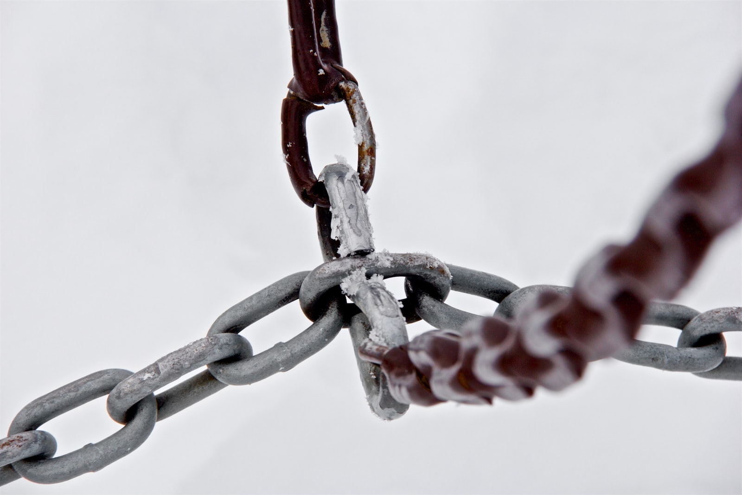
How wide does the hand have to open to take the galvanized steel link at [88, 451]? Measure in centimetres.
2.5 cm
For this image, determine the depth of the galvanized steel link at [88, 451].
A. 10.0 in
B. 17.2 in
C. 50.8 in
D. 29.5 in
A
